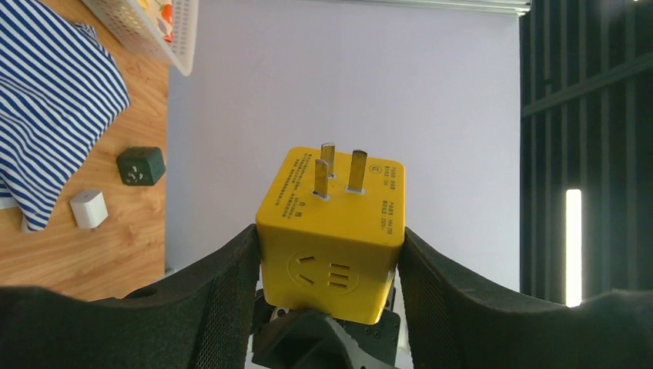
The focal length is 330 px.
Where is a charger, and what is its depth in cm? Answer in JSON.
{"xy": [332, 211], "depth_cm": 13.4}
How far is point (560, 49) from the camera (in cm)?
266.1
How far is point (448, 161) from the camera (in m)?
0.905
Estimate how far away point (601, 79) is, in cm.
232.9
